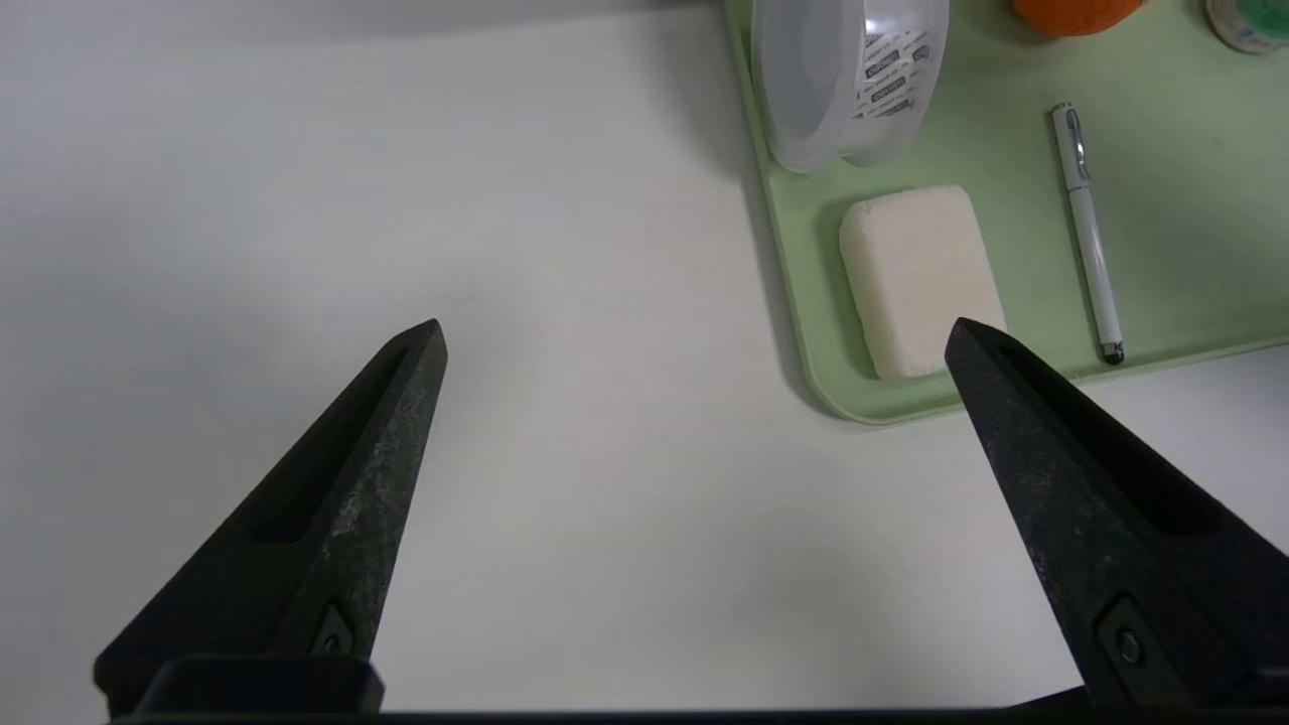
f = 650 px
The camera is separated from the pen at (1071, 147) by 337 mm.
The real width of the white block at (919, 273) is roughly 63 mm.
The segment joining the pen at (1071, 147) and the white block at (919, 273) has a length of 130 mm.
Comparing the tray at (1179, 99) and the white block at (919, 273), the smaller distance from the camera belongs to the white block.
